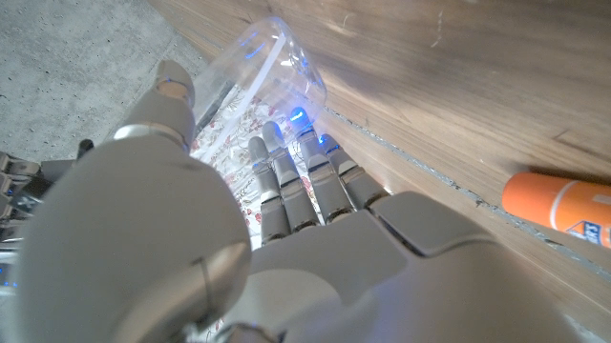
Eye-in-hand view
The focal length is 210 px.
Prompt: Distance of the point at (409, 176) from the lens in centimeters?
Response: Roughly 31.7 centimetres.

Prompt: Distance of the point at (491, 72) from the lens in centimeters?
Response: Roughly 10.2 centimetres.

Prompt: Distance of the point at (384, 169) from the lens in centimeters?
Response: Roughly 37.8 centimetres.

Prompt: Distance of the point at (547, 207) from the lens in centimeters?
Response: Roughly 11.8 centimetres.

Prompt: Distance of the point at (443, 110) from the lens in centimeters?
Response: Roughly 14.6 centimetres.

Prompt: Distance of the point at (537, 138) from the lens in centimeters?
Response: Roughly 11.5 centimetres.

Prompt: Tell me the distance between the camera and the point at (334, 230). I need it in centimeters.
Response: Roughly 7.4 centimetres.

Prompt: Could you work out the distance between the point at (409, 176) and the point at (537, 138) in centimeters?
Response: Roughly 20.6 centimetres.

